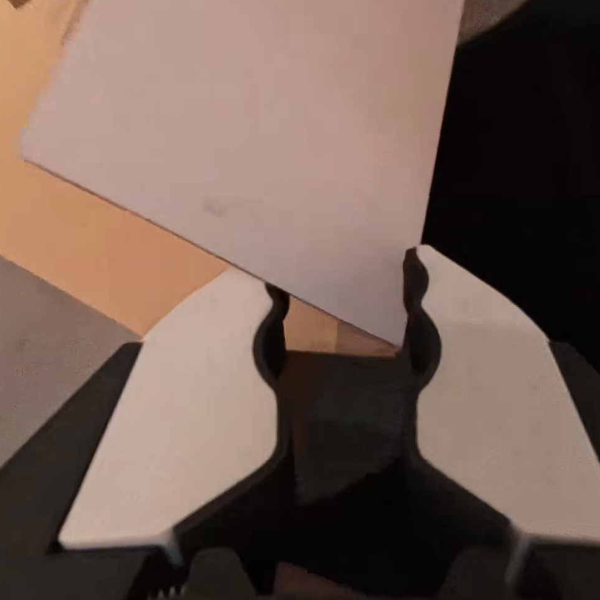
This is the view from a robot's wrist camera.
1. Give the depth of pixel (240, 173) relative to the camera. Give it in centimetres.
10.8 cm
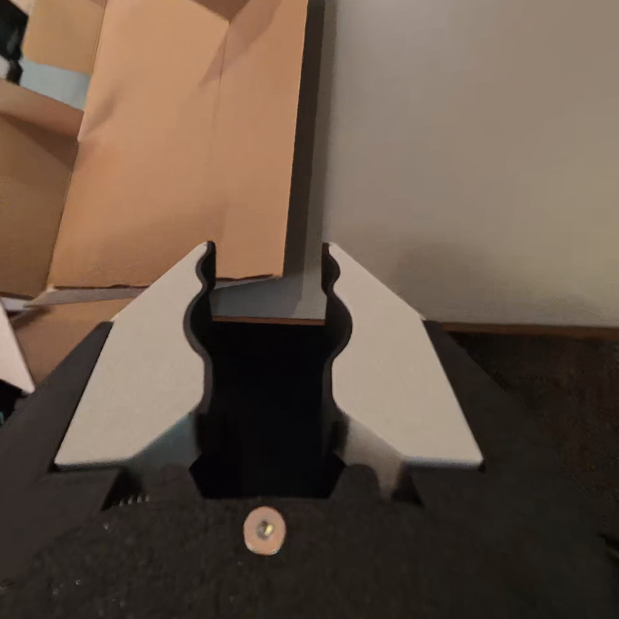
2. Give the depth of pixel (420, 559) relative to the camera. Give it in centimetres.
5.1 cm
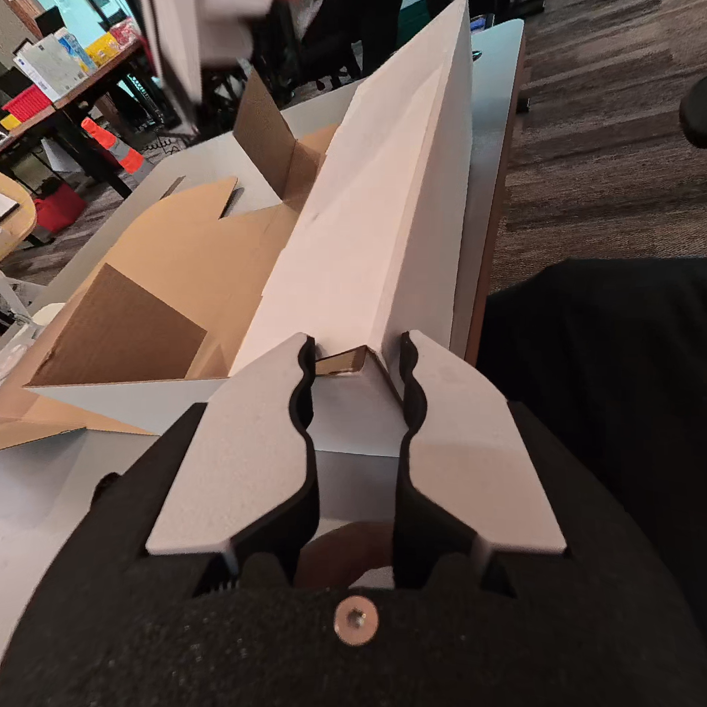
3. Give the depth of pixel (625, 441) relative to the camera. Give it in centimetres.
24.5 cm
